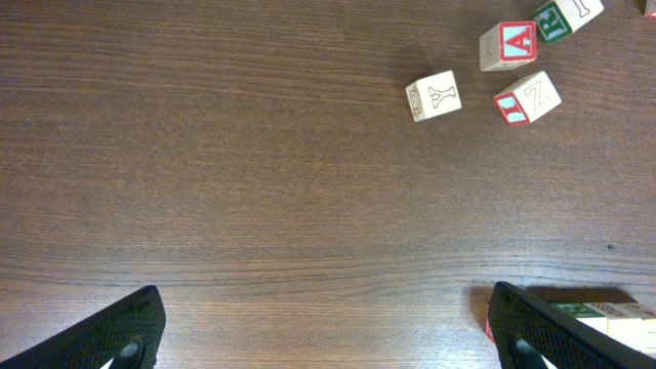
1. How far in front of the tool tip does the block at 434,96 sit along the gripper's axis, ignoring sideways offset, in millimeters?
190 mm
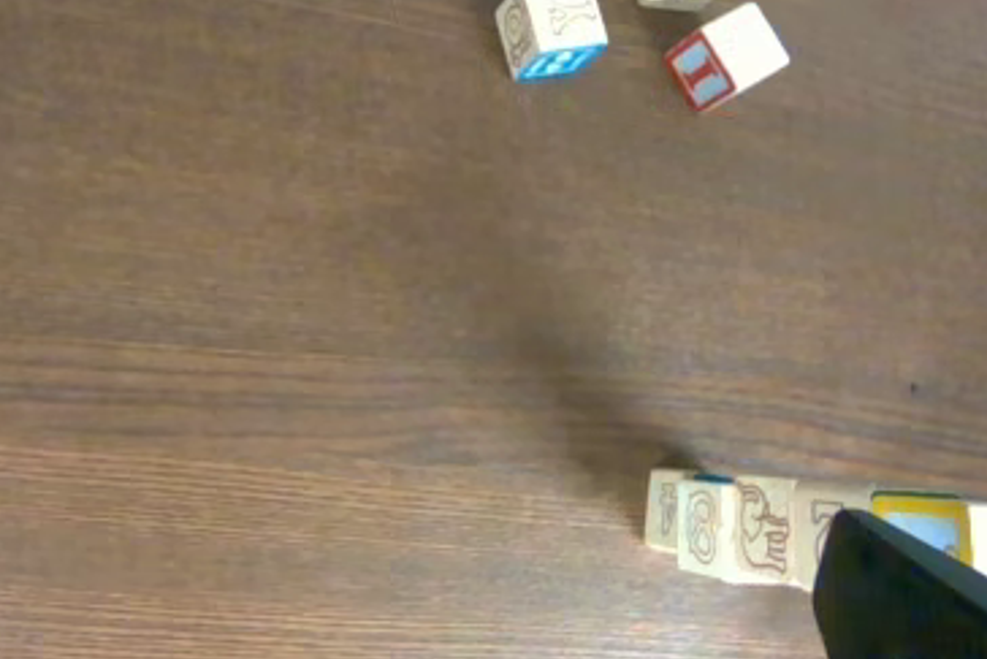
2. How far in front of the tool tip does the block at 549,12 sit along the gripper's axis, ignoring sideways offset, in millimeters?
276 mm
